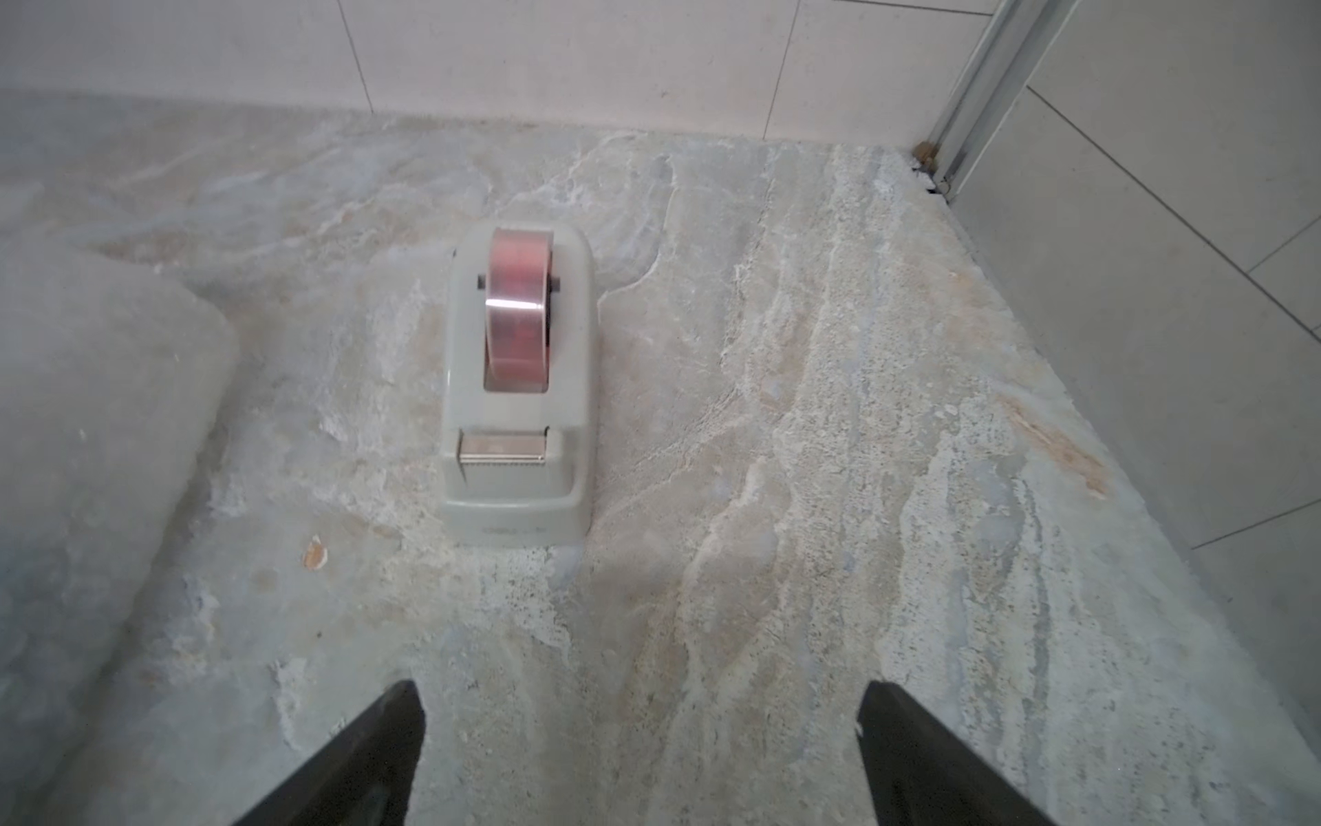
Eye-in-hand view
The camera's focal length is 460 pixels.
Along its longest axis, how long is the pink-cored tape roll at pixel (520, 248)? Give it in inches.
2.2 in, roughly.
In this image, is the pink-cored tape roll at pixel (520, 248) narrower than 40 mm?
Yes.
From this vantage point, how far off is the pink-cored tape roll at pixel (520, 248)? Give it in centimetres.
Estimated at 16.4 cm.
